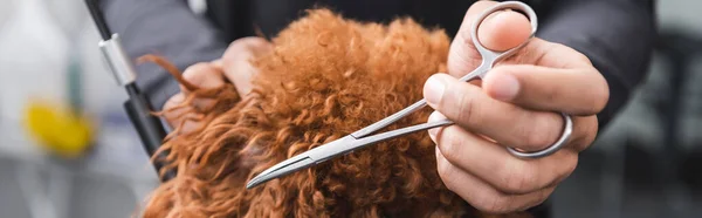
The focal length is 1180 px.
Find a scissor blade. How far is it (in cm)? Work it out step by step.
Position in the image: (303, 161)
Edge pixels: (246, 185), (355, 140)
Span in the image = √((355 − 246)² + (185 − 140)²) = 118 px
Real span ≈ 5.6 cm
Distance from the camera = focal length × real span ÷ span in the image = 1180 × 5.6 ÷ 118 = 56.0 cm
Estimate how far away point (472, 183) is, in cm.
57.2
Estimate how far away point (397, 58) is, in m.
0.608
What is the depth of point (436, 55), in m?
0.628
